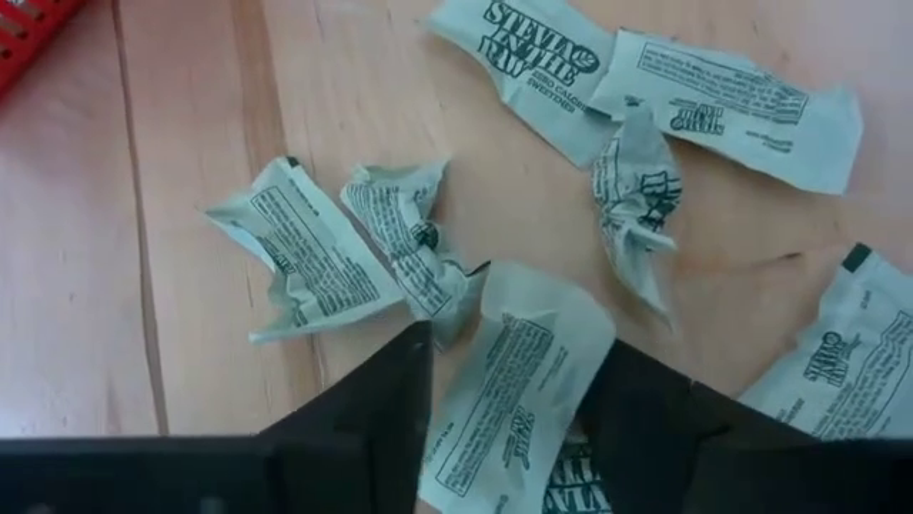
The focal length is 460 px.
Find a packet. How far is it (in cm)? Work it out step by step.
Position in the image: (785, 129)
Edges: (608, 71), (857, 149)
Size in pixels = sqrt((857 - 608)**2 + (149 - 71)**2) = 261 px
Actual size ~ 6.0 cm
Depth = focal length * actual size / size in pixels = 460 * 6.0 / 261 = 10.6 cm
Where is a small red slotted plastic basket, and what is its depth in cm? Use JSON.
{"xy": [43, 26], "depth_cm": 13.1}
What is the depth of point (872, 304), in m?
0.104
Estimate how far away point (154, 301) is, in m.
0.121
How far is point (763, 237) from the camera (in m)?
0.111
